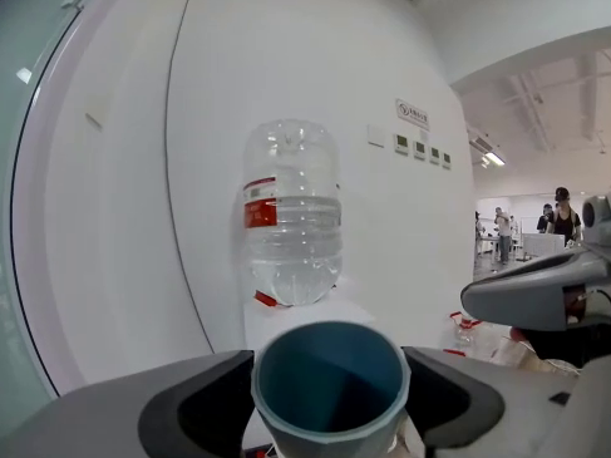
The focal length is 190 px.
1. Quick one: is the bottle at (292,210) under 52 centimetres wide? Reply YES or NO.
YES
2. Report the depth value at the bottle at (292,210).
About 38.9 centimetres
